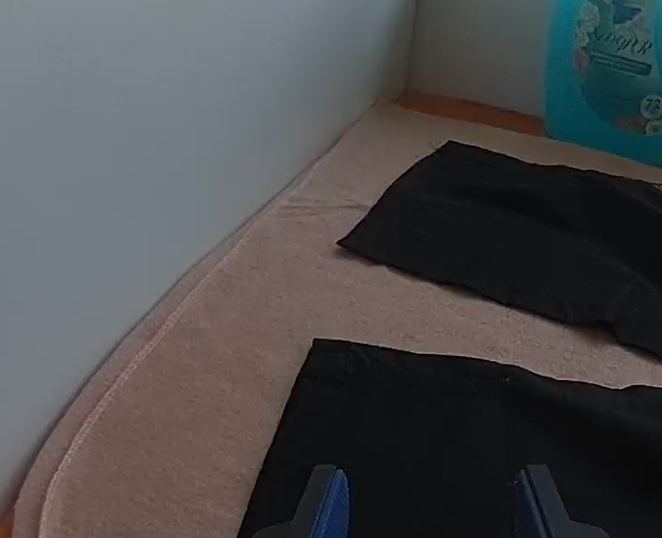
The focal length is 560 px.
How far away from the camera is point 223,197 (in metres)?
0.33

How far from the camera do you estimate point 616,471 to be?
0.628 feet

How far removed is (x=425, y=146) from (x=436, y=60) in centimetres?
17.7

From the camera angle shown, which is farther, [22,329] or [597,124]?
[597,124]

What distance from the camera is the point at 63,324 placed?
0.22 meters

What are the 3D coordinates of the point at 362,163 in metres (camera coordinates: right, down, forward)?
(0.022, -0.080, 0.421)

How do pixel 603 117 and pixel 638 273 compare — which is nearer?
pixel 638 273

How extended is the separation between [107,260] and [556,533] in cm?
21.8

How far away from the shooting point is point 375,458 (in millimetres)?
204

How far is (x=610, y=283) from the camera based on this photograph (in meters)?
0.30

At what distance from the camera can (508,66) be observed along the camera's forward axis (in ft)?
1.78

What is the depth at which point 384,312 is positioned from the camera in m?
0.28

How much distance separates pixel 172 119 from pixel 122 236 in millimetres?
61

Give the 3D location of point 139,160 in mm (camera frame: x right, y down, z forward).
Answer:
(-89, -51, 244)

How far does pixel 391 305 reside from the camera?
0.29 meters

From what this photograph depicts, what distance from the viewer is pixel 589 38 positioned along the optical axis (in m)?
0.44

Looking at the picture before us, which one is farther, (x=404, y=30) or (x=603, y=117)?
(x=404, y=30)

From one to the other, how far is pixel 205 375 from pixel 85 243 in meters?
0.08

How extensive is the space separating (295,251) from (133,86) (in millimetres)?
141

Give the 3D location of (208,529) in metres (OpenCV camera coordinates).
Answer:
(-0.048, 0.092, 0.183)

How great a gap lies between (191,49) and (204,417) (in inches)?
6.73

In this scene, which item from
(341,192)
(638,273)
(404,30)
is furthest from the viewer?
(404,30)

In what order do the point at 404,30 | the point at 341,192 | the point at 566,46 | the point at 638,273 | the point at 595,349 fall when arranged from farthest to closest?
the point at 404,30 → the point at 566,46 → the point at 341,192 → the point at 638,273 → the point at 595,349
